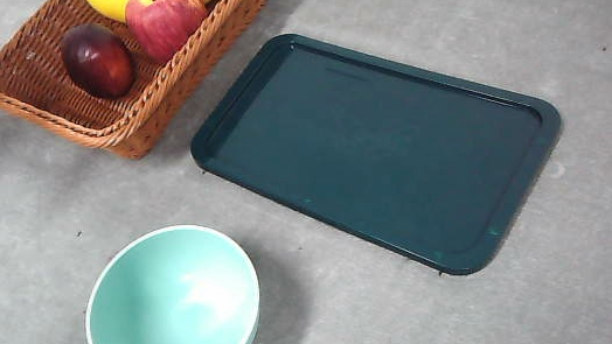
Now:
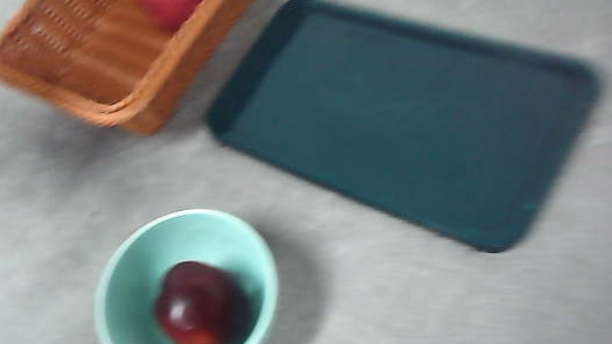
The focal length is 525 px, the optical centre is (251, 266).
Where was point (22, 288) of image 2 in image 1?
[3, 304]
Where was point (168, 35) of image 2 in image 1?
[160, 65]
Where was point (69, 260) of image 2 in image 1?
[51, 278]
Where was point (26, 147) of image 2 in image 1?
[12, 168]
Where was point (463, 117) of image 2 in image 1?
[431, 150]
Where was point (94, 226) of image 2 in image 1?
[77, 245]
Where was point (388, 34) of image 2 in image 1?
[363, 72]
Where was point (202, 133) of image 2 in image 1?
[186, 159]
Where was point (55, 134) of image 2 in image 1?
[42, 156]
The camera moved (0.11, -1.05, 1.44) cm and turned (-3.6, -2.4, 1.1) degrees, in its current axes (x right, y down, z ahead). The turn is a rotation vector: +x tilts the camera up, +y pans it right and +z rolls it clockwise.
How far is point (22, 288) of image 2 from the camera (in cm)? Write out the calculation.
In image 1: (3, 304)
Lens distortion: small
Without the rotation = (3, 304) rotated by (3.6, 2.4, -1.1) degrees = (30, 275)
Disparity in y = 275 - 288 = -13 px
Pixels from centre = 275 - 266 = 9 px
Depth = (focal length * move down - pixels from centre * move ahead) / disparity = (525 * (-1.05) - 9 * 1.44) / (-13) = (-551.25 - 12.96) / (-13) = -564.21 / (-13) = 43.4 cm
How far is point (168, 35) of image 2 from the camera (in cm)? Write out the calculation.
In image 1: (160, 65)
Lens distortion: small
Without the rotation = (160, 65) rotated by (3.6, 2.4, -1.1) degrees = (176, 29)
Disparity in x = 176 - 168 = 8 px, too small to triangulate
Depth ≈ 50.3 cm
